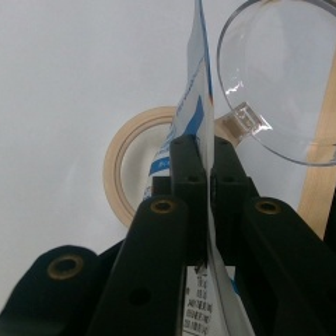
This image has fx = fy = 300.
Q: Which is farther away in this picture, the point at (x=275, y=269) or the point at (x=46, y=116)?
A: The point at (x=46, y=116)
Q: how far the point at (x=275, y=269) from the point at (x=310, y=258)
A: 0.7 cm
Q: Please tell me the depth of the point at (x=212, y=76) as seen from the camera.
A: 28.6 cm
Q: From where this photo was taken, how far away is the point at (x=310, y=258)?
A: 6.0 cm
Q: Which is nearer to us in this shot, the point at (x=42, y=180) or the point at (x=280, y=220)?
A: The point at (x=280, y=220)
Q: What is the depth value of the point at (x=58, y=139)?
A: 26.0 cm
